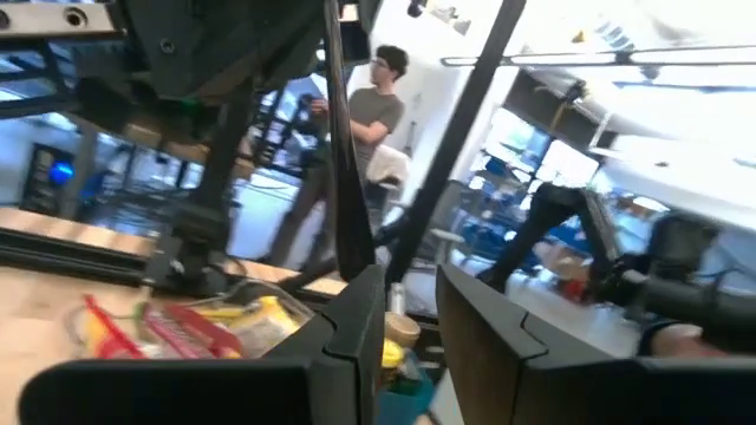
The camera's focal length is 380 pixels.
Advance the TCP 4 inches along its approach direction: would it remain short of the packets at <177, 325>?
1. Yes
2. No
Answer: 1.
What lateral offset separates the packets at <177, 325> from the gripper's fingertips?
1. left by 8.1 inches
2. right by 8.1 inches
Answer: 1.
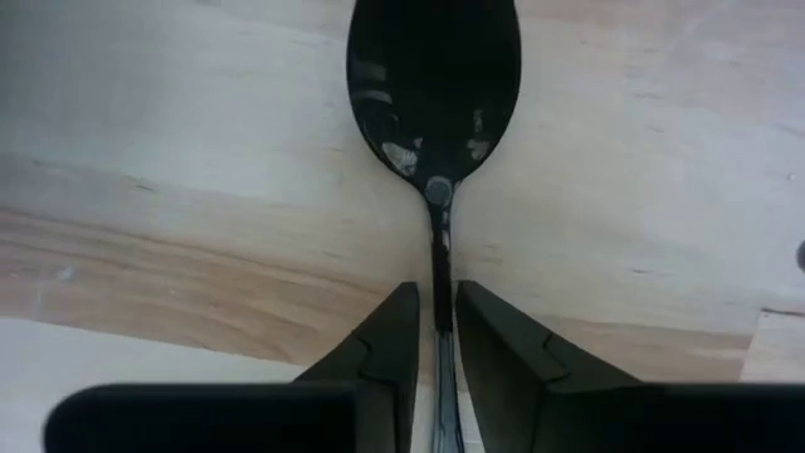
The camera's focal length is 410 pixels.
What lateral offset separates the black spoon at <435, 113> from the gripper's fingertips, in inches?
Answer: left by 0.1 inches
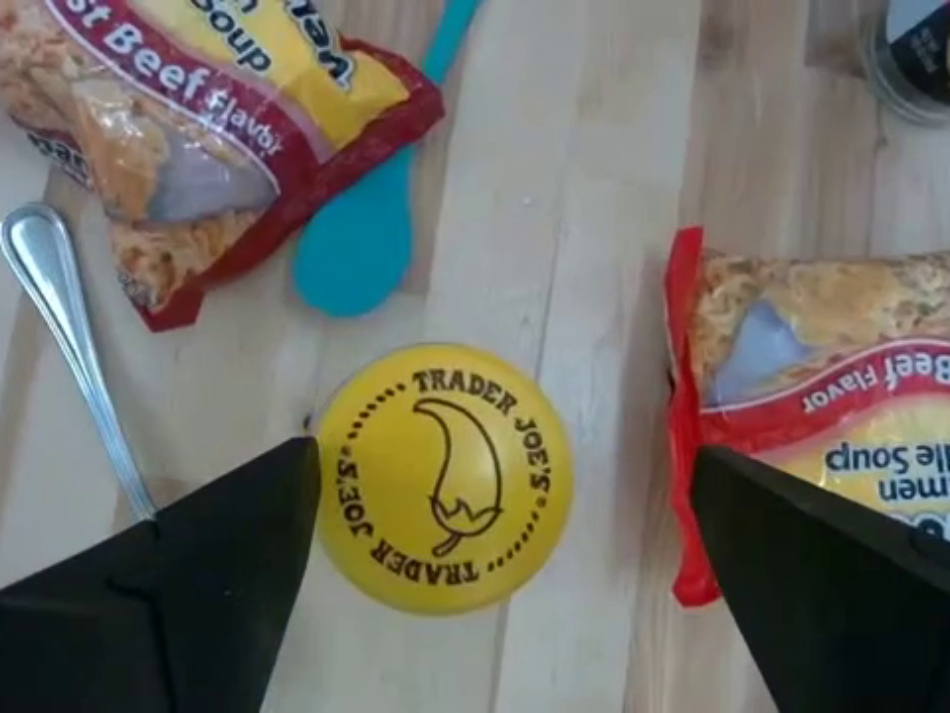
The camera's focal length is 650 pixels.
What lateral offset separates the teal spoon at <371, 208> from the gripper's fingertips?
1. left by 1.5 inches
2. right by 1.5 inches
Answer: 1.
